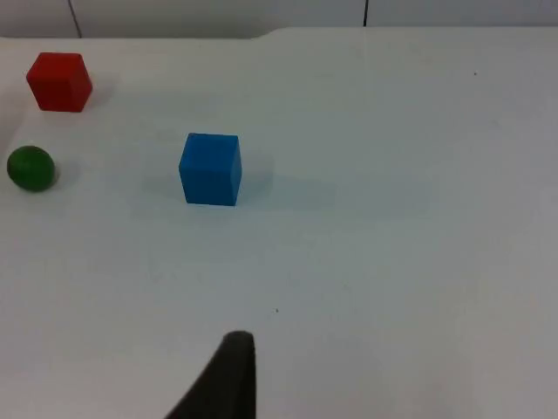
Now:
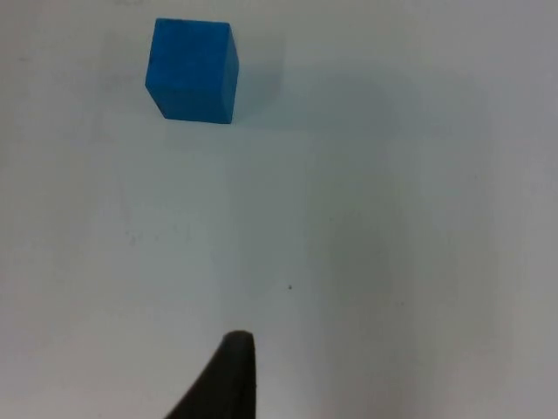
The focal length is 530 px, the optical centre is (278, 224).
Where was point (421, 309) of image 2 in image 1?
[384, 327]
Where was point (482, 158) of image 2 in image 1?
[421, 229]
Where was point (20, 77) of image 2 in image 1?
[81, 178]
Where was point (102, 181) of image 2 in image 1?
[135, 241]
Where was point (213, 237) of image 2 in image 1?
[219, 278]
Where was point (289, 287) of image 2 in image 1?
[279, 312]
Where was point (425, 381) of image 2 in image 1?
[390, 379]
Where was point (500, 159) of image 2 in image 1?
[435, 230]
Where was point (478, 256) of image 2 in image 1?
[424, 291]
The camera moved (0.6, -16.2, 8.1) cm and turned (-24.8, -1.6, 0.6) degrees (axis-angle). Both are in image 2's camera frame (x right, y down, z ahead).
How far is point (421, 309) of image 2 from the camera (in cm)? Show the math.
In image 1: (384, 327)
Lens distortion: small
Without the rotation = (384, 327) rotated by (24.8, 1.6, -0.6) degrees = (401, 92)
Disparity in y = 92 − 309 = -217 px
Pixels from centre = 92 − 224 = -132 px
Depth = (focal length × move down − pixels from centre × move ahead) / disparity = (530 × (-16.2) − (-132) × 8.1) / (-217) = (-8586 − (-1069.2)) / (-217) = -7516.8 / (-217) = 34.6 cm
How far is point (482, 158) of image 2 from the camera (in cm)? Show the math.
In image 1: (421, 229)
Lens distortion: small
Without the rotation = (421, 229) rotated by (24.8, 1.6, -0.6) degrees = (451, -18)
Disparity in y = -18 − 158 = -176 px
Pixels from centre = -18 − 224 = -242 px
Depth = (focal length × move down − pixels from centre × move ahead) / disparity = (530 × (-16.2) − (-242) × 8.1) / (-176) = (-8586 − (-1960.2)) / (-176) = -6625.8 / (-176) = 37.6 cm
